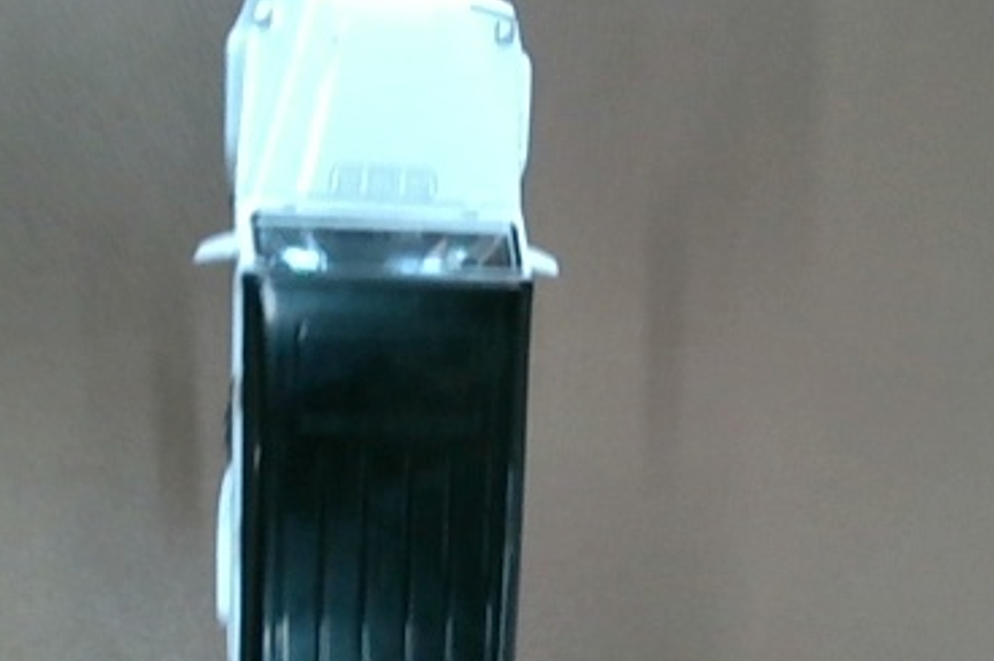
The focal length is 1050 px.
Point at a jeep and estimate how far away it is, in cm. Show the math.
Pixel: (384, 411)
Opposite edges: (231, 369), (528, 352)
Apparent size = √((528 − 231)² + (369 − 352)²) = 297 px
True size ≈ 4.0 cm
Distance from the camera = focal length × true size / apparent size = 1050 × 4.0 / 297 = 14.1 cm
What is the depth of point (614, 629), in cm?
22.1
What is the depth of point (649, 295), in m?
0.213
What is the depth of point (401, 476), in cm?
14.2
